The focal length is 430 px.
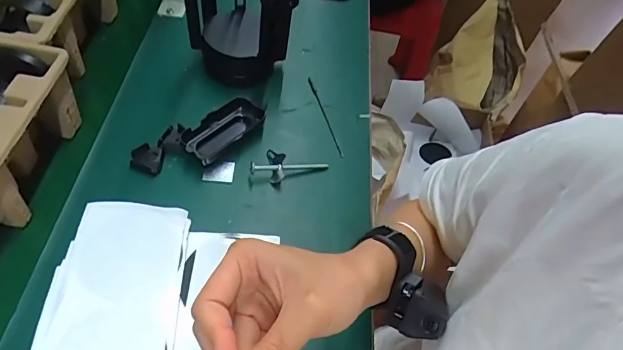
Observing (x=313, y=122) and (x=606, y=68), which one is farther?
(x=606, y=68)

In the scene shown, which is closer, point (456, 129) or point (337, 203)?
point (337, 203)

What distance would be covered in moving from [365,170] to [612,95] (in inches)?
23.75

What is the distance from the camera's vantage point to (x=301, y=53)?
67.3 cm

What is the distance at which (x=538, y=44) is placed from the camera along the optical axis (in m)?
1.415

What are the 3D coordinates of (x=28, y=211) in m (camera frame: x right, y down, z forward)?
(-0.304, 0.039, 0.459)

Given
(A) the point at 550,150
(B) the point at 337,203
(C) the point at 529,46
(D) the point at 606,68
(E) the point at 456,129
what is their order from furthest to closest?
(C) the point at 529,46, (E) the point at 456,129, (D) the point at 606,68, (B) the point at 337,203, (A) the point at 550,150

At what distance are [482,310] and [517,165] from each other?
0.099m

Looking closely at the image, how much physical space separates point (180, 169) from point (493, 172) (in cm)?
36.2

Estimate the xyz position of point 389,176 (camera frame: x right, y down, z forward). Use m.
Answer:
(0.158, 0.003, 0.864)

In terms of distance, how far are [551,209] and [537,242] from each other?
0.072 feet

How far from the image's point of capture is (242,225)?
48.5cm

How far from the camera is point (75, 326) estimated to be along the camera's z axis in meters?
0.385

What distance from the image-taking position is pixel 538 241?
256mm

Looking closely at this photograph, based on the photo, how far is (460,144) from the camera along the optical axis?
129.1 cm

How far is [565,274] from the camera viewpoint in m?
0.236

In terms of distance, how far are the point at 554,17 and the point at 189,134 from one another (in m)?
1.367

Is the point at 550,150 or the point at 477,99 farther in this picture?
the point at 477,99

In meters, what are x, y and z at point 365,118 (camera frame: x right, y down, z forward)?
(0.078, -0.082, 0.616)

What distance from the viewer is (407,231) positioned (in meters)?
0.387

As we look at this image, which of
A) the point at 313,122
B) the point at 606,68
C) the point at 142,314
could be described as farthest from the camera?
the point at 606,68

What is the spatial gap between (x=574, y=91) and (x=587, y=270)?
0.749 m

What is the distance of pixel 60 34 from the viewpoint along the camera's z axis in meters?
0.532
